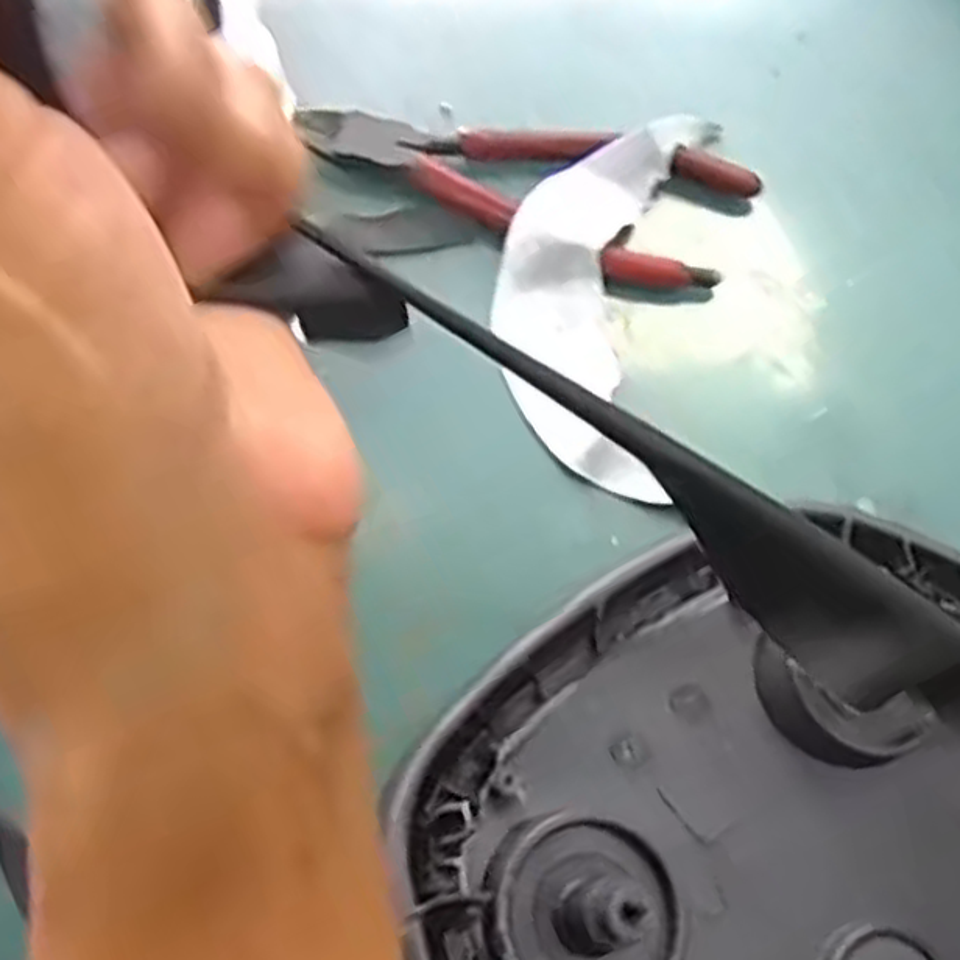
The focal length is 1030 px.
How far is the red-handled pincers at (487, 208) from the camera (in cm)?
34.9
